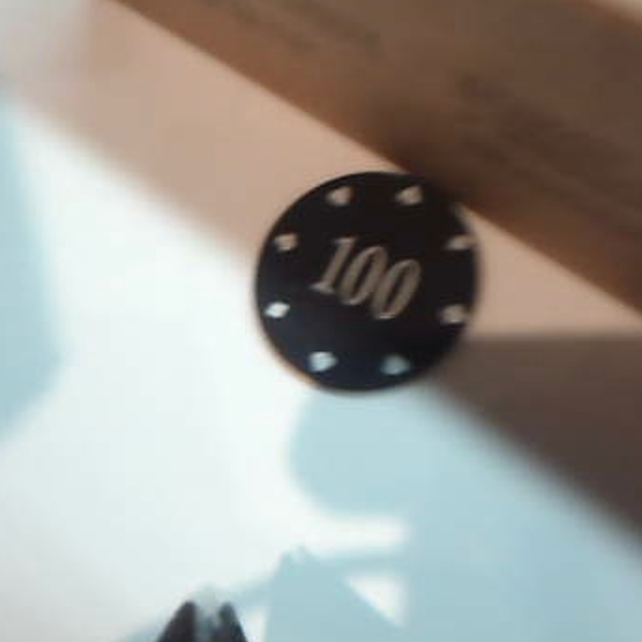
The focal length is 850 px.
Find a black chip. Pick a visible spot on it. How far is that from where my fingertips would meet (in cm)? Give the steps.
Where the fingertips would meet: pixel (206, 605), depth ≈ 9.6 cm
Black chip: pixel (369, 272), depth ≈ 14.3 cm
Ahead = object depth - fingertip depth = 14.3 - 9.6 = 4.7 cm
Right of the fingertips ≈ 2.3 cm
Down from the fingertips ≈ -3.7 cm
Total distance = sqrt(ahead^2 + right^2 + down^2) = sqrt(4.7^2 + 2.3^2 + (-3.7)^2) = 6.4 cm
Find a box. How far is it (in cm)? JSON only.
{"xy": [618, 51], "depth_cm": 8.0}
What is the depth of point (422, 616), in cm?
12.7
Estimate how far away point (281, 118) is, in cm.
15.7
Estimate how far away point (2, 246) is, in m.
0.165
